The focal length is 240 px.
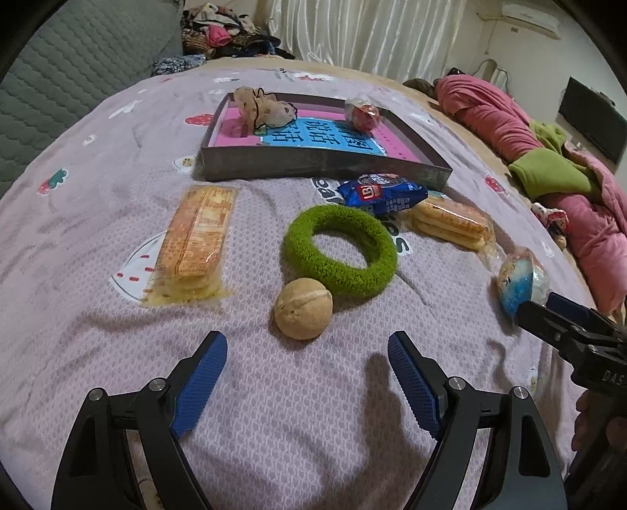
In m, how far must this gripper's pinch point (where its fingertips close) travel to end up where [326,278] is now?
0.03

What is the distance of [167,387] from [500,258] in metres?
0.29

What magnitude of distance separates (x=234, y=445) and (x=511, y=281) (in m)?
0.21

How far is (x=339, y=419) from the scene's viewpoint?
9.8cm

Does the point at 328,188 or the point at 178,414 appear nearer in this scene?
the point at 178,414

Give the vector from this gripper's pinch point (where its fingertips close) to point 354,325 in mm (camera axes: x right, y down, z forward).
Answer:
(26, -2, 4)

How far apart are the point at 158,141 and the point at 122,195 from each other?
12.5 cm

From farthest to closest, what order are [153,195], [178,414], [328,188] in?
1. [328,188]
2. [153,195]
3. [178,414]

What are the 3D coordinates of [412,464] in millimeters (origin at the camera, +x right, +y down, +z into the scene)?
(50, 96, 82)

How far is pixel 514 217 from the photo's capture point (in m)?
0.27

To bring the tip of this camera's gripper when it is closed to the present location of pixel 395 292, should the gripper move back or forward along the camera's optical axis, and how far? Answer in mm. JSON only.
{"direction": "forward", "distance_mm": 22}

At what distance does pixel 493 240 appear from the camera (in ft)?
0.61

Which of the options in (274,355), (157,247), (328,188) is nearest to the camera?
(274,355)

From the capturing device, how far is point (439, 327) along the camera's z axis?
5.43 inches

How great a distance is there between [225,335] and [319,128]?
32.0cm

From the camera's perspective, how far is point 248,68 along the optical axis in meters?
0.60

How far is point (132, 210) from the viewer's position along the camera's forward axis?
161 mm

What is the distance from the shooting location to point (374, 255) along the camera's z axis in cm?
16.2

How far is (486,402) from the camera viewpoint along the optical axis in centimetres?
5.8

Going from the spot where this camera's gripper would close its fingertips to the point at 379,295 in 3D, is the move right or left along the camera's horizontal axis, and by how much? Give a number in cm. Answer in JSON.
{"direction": "right", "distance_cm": 4.4}

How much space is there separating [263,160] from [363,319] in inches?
6.84

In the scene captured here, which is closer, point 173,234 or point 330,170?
point 173,234

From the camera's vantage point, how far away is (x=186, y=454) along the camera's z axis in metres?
0.07

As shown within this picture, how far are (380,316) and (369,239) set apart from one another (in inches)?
2.23

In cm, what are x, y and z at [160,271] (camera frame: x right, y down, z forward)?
(-8.4, 0.1, 11.7)

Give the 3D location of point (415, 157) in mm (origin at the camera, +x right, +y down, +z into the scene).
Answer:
(161, -169, 316)
